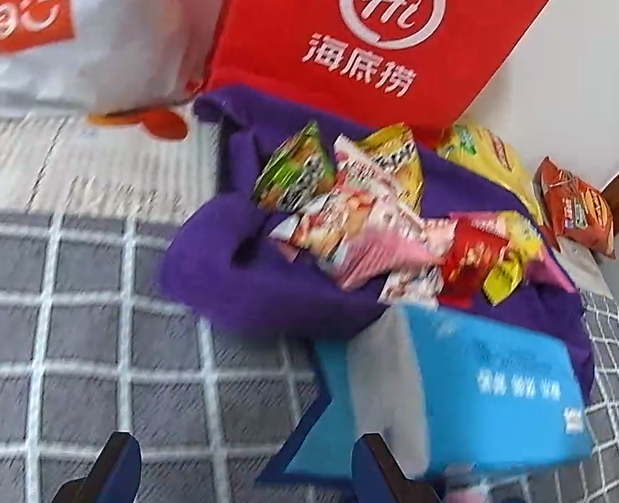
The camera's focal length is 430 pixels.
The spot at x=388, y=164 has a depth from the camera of 342 millimeters.
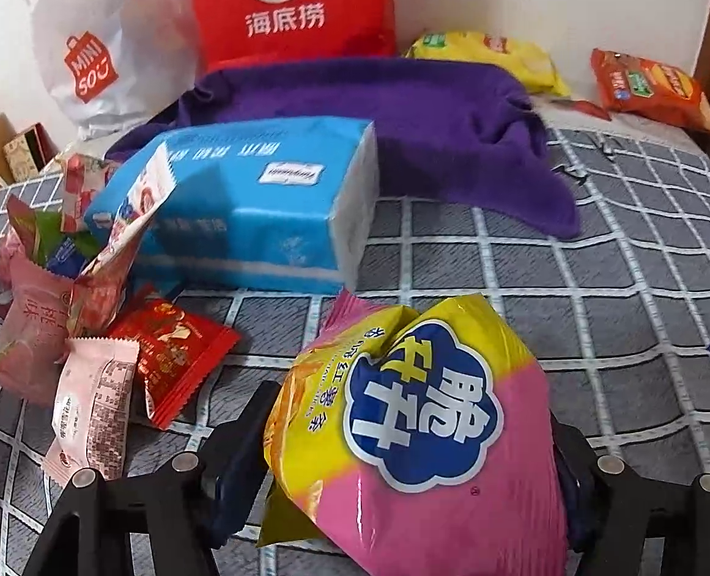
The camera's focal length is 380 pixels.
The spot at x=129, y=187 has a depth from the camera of 175 millimeters.
